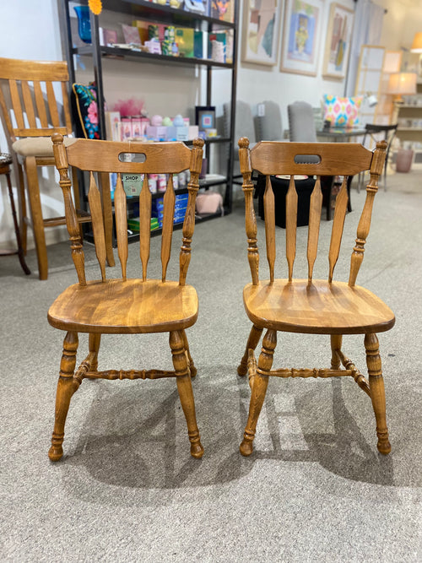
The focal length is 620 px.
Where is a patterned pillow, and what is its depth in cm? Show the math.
Position in the image: (86, 110)
Edges: (83, 84), (90, 138)
Size in the image = √((90 − 83)² + (138 − 84)²) = 54 px
Real size ≈ 36.2 cm
Depth = focal length × real size / size in the image = 620 × 36.2 / 54 = 415.6 cm
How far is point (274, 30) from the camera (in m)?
6.279
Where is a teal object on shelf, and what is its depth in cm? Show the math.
Position in the image: (83, 23)
Edges: (80, 6), (87, 42)
Size in the image = √((87 − 80)² + (42 − 6)²) = 37 px
Real size ≈ 24.6 cm
Depth = focal length × real size / size in the image = 620 × 24.6 / 37 = 412.2 cm
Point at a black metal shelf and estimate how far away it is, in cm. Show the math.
Position in the image: (150, 56)
Edges: (73, 50), (231, 65)
Size in the image = √((231 − 73)² + (65 − 50)²) = 159 px
Real size ≈ 111.1 cm
Depth = focal length × real size / size in the image = 620 × 111.1 / 159 = 433.2 cm
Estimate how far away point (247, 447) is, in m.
2.709
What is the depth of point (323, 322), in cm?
255.5
